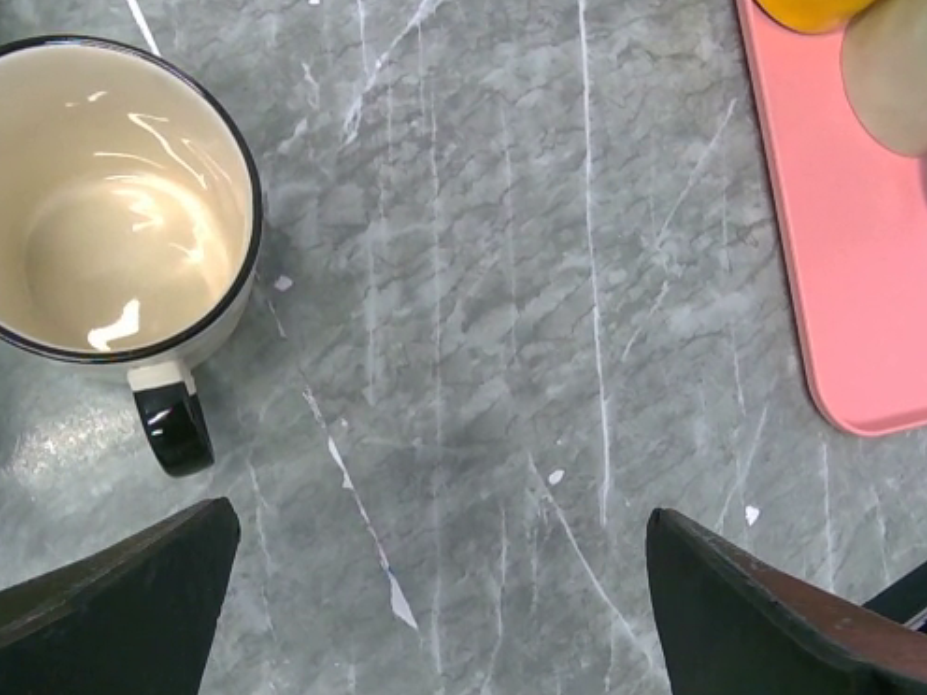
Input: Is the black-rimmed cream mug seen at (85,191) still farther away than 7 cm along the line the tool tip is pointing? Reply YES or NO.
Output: YES
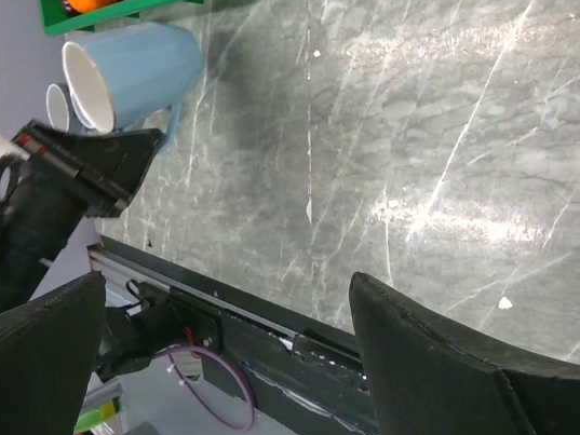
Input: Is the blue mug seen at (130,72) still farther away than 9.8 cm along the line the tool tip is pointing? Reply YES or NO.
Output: YES
